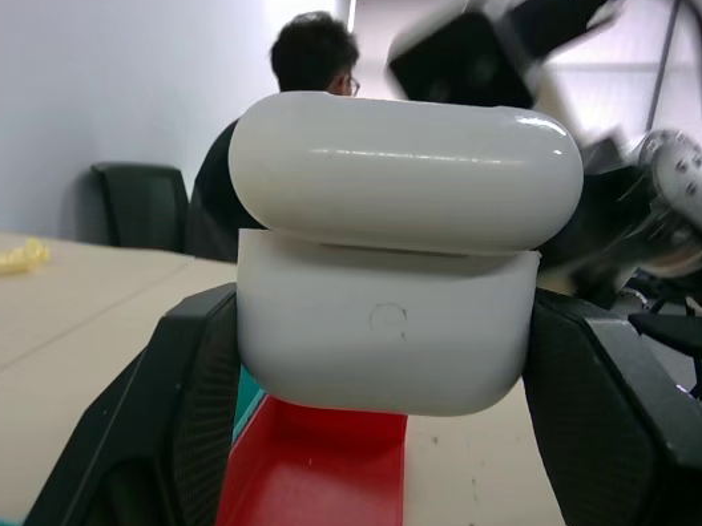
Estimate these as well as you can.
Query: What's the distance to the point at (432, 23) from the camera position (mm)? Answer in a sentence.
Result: The distance from the camera to the point at (432, 23) is 168 mm.
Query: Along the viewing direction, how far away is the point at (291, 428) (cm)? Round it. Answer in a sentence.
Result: The depth of the point at (291, 428) is 30 cm.
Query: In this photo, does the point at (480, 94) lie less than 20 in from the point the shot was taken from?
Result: yes
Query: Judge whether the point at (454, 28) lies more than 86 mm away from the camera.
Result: yes
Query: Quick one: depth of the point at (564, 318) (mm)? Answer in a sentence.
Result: The estimated depth of the point at (564, 318) from the camera is 81 mm.
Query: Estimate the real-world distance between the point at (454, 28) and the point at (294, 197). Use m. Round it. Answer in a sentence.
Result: Going straight from the point at (454, 28) to the point at (294, 197) covers 0.12 m.
